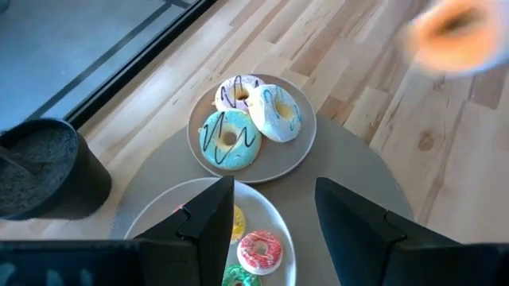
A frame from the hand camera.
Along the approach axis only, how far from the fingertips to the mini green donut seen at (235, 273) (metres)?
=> Around 0.12 metres forward.
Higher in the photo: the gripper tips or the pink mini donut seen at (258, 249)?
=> In the photo, the gripper tips appear higher than the pink mini donut seen at (258, 249).
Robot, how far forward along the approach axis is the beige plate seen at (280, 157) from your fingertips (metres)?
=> Estimated 0.23 metres.
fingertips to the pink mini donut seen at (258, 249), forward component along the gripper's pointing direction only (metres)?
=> That'd be 0.13 metres.
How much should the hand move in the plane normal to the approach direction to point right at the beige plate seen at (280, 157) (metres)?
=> Move 0.02 metres right and 0.08 metres down.
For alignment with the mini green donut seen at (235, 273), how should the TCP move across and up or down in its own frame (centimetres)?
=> You'd move 3 centimetres left and 17 centimetres down.
